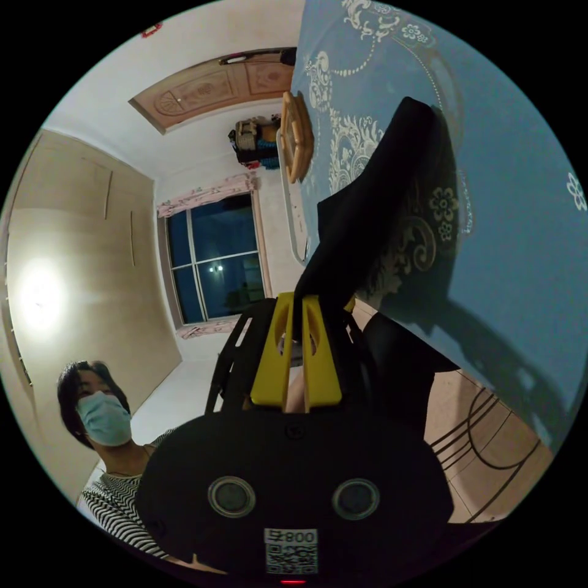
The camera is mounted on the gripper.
The camera depth at the spot at pixel (271,240) is 4.32 m.
The direct distance between the spot at pixel (227,296) and the spot at pixel (237,232) works out to 1.88 m.
The camera sees the spot at pixel (225,155) at a depth of 3.32 m.
The photo places the spot at pixel (227,296) at a depth of 4.90 m.
The photo places the spot at pixel (222,215) at a depth of 4.23 m.
Relative to the camera, the spot at pixel (180,221) sits at a depth of 4.17 m.
Relative to the camera, the spot at pixel (237,232) sits at a depth of 4.40 m.
